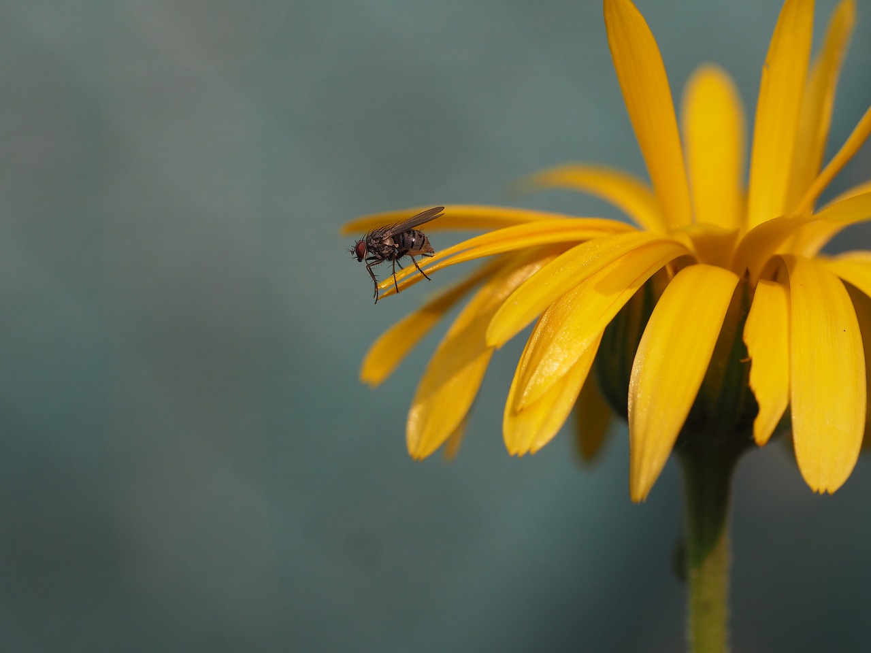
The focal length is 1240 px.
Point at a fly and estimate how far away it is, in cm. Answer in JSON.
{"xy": [397, 245], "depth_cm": 9.1}
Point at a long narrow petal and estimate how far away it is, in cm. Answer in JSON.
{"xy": [507, 244], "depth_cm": 7.0}
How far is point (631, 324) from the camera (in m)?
0.074
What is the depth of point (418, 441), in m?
0.074
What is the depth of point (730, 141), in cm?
9.3
